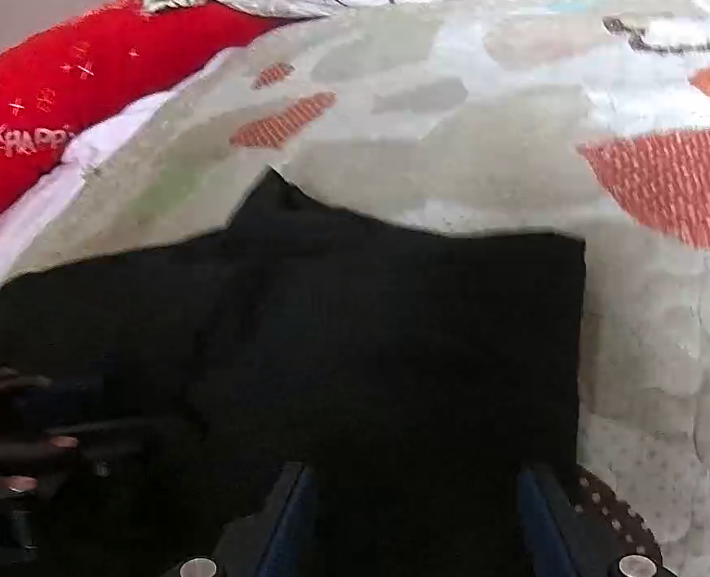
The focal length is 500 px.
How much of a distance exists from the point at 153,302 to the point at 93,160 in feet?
1.76

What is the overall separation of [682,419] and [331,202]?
19.7 cm

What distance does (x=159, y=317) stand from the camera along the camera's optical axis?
0.693ft

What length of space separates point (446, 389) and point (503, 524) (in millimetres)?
43

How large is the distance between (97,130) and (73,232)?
35.4 cm

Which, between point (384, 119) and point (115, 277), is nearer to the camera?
point (115, 277)

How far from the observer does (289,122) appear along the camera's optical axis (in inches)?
15.06

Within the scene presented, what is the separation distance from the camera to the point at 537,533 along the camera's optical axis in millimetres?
89

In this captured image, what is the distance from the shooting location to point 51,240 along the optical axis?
43.3 centimetres

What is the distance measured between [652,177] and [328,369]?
156mm

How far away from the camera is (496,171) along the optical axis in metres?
0.23

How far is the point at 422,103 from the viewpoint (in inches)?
12.53

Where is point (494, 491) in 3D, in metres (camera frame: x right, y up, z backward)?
(0.036, -0.053, -0.121)

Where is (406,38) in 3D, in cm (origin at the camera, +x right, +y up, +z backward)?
(4.2, 23.3, -42.6)

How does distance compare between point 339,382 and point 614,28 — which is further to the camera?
point 614,28

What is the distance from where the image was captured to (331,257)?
194mm

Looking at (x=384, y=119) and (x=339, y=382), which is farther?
(x=384, y=119)

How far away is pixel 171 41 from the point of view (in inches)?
27.44

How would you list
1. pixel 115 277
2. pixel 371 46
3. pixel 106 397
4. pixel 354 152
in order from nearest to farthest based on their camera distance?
pixel 106 397 < pixel 115 277 < pixel 354 152 < pixel 371 46

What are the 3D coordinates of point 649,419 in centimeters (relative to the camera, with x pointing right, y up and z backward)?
(8.3, -3.6, -12.1)

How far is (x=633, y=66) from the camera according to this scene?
0.26 metres

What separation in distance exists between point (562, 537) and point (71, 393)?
0.591ft

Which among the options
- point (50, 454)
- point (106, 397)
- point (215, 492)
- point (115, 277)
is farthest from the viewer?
point (115, 277)
